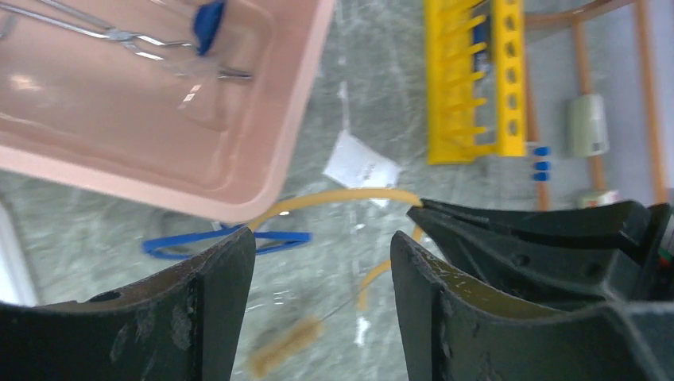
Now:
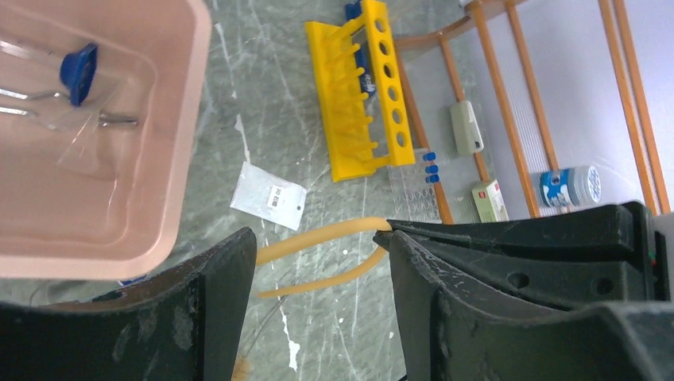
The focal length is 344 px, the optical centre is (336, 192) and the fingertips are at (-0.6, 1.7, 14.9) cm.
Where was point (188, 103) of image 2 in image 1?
[307, 66]
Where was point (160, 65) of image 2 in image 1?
[279, 23]
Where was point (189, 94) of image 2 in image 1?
[309, 57]
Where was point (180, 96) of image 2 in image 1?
[298, 57]
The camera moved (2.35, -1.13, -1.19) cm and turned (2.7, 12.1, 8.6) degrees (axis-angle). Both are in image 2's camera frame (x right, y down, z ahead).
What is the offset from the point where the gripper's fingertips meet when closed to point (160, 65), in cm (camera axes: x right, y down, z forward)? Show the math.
Same point in image 1: (279, 23)
Lens distortion: small, but the parallax is too slight for a reliable depth
Depth by eye: about 31.4 cm
Right of the camera: about -16.2 cm
Down from the camera: about -11.8 cm
From the fingertips = (right, down, depth) - fingertips = (-16.2, -11.8, 31.4) - (-0.6, 1.7, 14.9) = (-15.6, -13.5, 16.5) cm
Between the fingers? no
